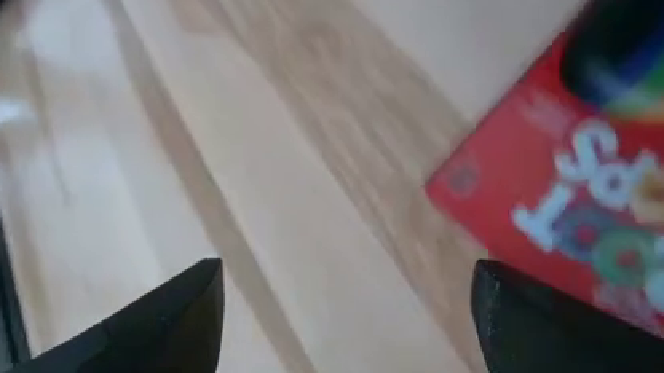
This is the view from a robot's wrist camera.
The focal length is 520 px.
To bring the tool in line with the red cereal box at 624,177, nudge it right.
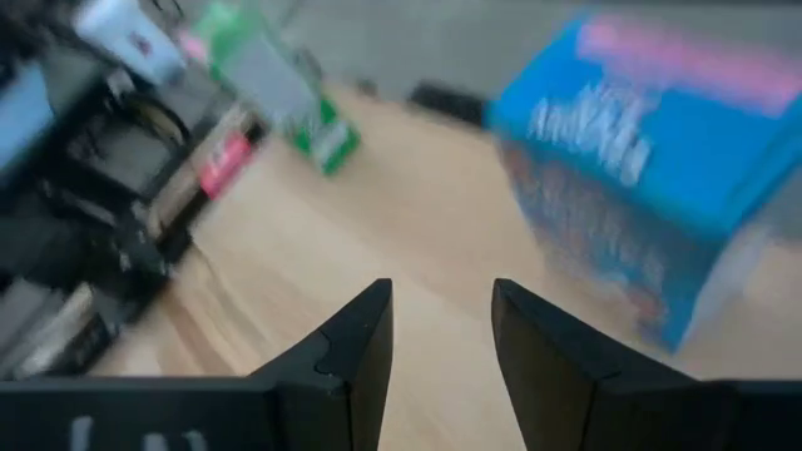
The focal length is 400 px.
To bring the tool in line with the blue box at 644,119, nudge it right.
